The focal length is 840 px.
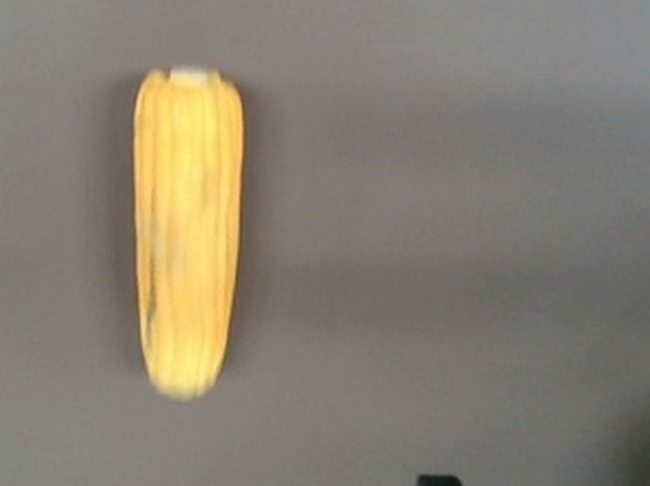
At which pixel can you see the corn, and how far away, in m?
(186, 236), 0.374 m

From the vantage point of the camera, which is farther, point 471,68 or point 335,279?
point 335,279

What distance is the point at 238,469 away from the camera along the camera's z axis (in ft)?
1.542

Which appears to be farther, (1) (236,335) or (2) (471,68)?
(1) (236,335)

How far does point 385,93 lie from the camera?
0.412 m

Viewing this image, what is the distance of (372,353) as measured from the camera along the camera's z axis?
1.499 ft

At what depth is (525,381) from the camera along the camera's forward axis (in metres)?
0.475

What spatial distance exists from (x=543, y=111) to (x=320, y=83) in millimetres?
112

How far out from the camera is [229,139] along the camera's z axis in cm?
37.2

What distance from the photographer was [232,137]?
1.220 feet

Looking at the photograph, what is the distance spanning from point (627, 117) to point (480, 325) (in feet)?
0.425

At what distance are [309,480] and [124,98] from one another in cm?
23.6

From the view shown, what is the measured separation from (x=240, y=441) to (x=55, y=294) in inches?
5.13

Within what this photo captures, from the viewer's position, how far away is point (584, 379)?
479 millimetres

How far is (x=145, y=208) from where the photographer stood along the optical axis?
0.372m

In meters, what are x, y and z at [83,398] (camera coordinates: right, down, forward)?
(-0.130, 0.083, 0.443)

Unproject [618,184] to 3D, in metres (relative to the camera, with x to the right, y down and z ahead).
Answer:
(0.149, -0.031, 0.444)
